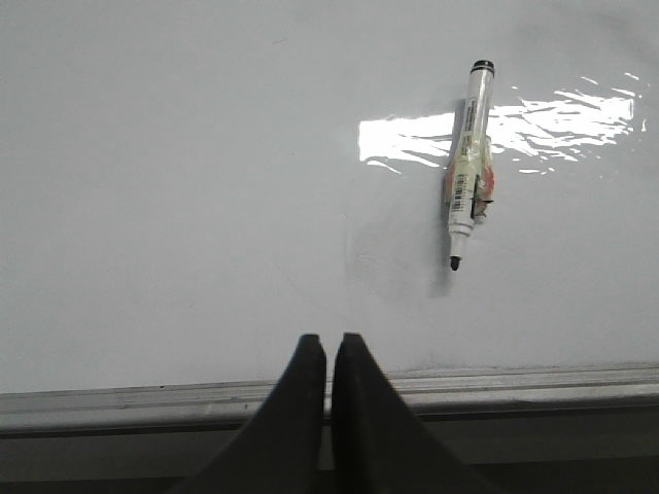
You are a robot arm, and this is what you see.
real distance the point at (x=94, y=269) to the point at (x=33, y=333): 4.8 cm
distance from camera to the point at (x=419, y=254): 30.8 cm
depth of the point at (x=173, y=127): 33.8 cm
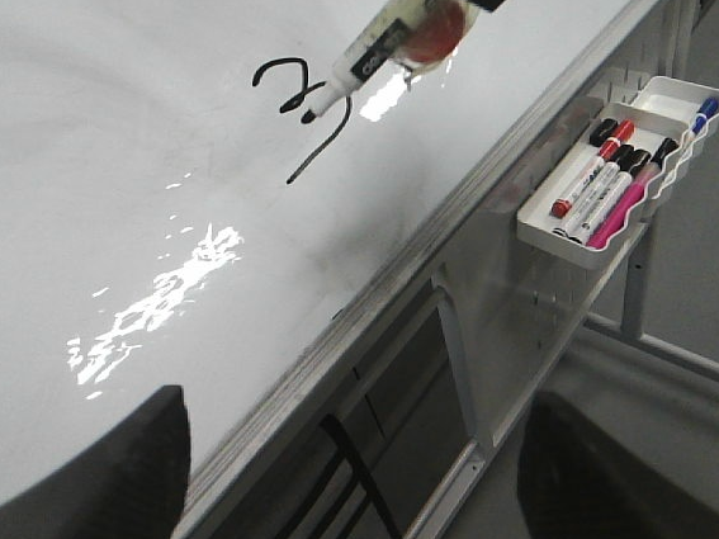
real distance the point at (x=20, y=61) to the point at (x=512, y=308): 48.6 cm
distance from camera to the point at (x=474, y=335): 57.7 cm
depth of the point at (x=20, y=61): 29.5 cm
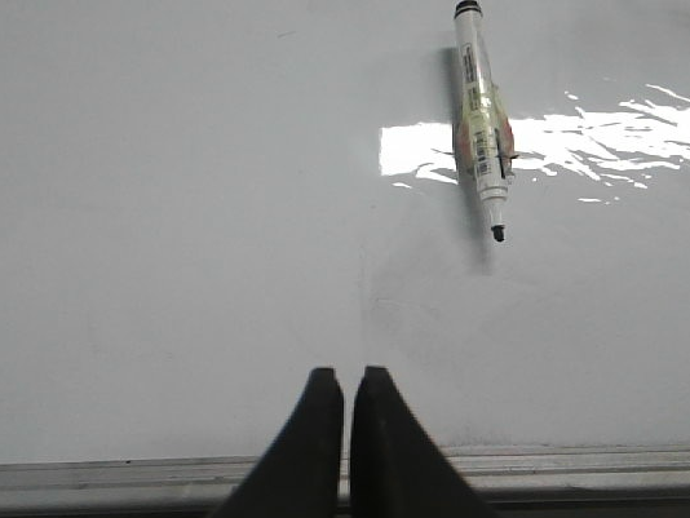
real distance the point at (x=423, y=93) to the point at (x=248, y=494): 30.8 cm
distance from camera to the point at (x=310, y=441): 8.7 cm
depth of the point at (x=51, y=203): 32.9 cm
